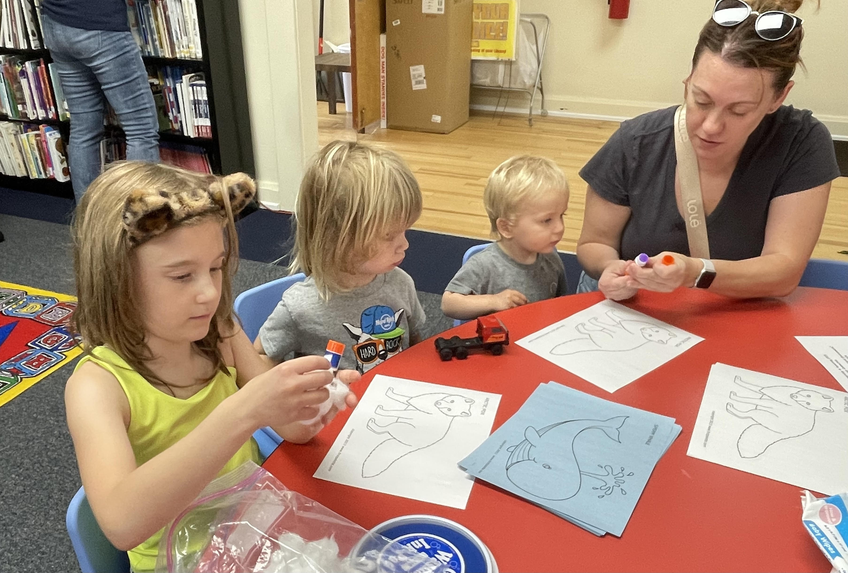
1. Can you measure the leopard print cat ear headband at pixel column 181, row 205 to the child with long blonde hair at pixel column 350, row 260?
roughly 1.4 feet
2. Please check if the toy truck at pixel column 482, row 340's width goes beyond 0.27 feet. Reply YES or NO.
NO
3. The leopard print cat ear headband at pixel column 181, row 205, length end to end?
roughly 0.5 feet
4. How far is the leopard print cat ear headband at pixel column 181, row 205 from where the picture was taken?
roughly 3.5 feet
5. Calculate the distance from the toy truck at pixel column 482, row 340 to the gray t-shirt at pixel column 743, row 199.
roughly 1.9 feet
